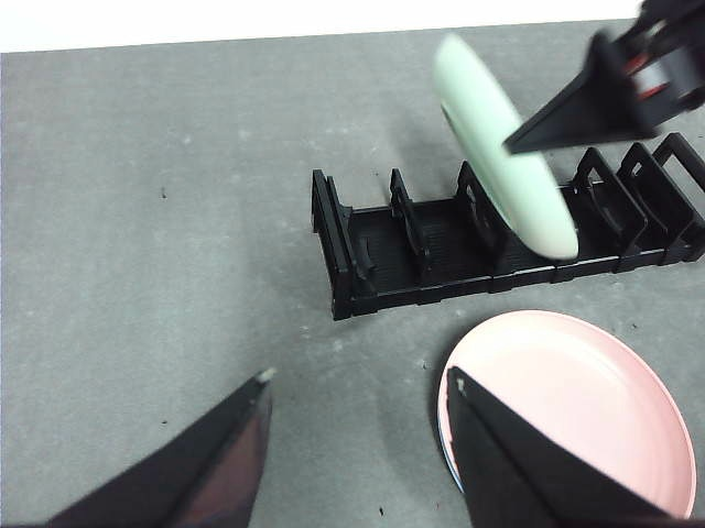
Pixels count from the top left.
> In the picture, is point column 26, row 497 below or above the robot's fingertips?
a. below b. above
a
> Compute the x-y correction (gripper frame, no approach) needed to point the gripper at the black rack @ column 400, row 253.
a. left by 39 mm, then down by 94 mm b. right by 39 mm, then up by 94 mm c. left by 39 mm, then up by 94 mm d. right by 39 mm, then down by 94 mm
d
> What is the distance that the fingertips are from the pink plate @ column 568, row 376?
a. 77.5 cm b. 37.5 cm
b
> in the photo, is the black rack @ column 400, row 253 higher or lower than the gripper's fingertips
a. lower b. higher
b
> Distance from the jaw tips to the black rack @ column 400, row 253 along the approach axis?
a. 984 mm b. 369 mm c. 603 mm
b
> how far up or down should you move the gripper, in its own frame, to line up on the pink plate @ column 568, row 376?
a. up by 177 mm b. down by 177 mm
b
